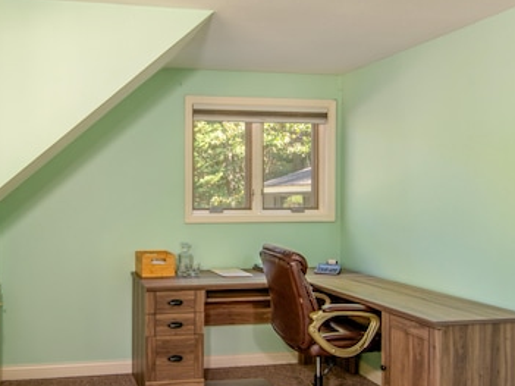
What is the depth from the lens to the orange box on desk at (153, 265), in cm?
449.6
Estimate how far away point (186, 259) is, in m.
4.75
